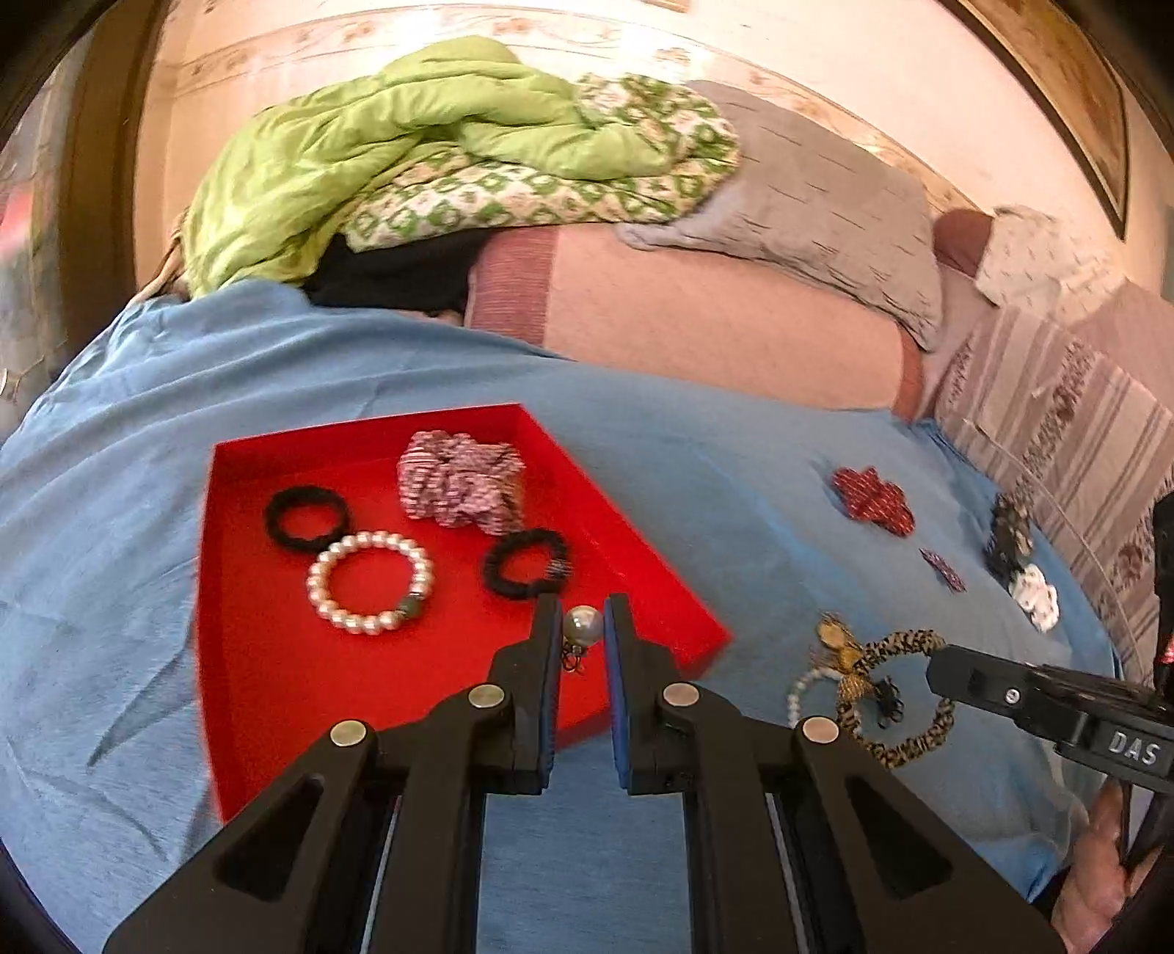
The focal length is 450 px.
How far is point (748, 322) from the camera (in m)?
0.588
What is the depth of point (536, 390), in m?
0.457
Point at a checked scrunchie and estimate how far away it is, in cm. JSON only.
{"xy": [463, 490], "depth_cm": 25.9}
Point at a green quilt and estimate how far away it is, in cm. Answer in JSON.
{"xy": [412, 147], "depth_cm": 47.3}
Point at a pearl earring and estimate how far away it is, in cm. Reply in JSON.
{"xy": [584, 626], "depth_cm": 11.2}
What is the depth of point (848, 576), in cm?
31.5
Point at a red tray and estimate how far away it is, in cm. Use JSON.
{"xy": [243, 661], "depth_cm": 15.9}
